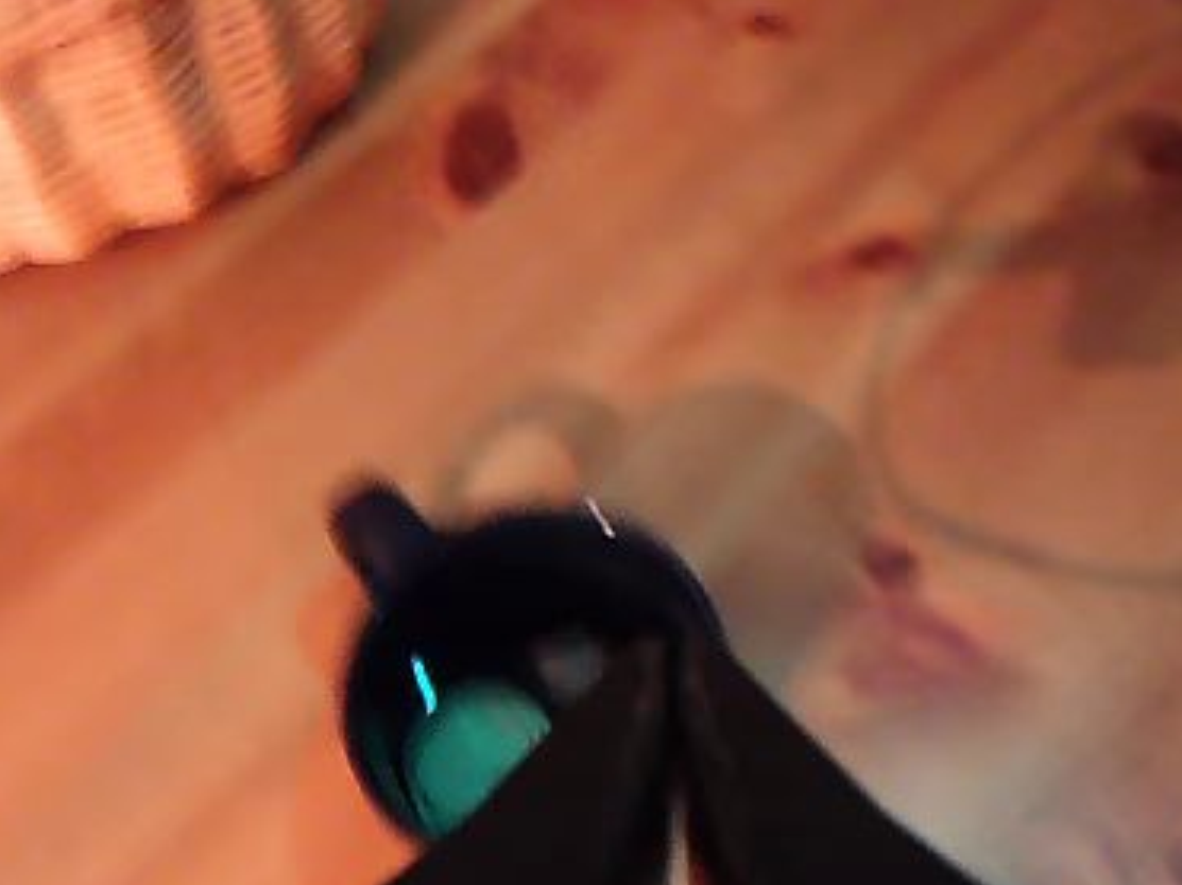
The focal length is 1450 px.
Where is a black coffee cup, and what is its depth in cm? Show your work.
Location: (498, 615)
Endpoints: (341, 705), (604, 514)
Size in pixels = √((604 − 341)² + (705 − 514)²) = 325 px
True size ≈ 7.0 cm
Depth = focal length × true size / size in pixels = 1450 × 7.0 / 325 = 31.2 cm
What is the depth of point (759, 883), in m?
0.088
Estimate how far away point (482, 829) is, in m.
0.095
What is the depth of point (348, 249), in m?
0.466
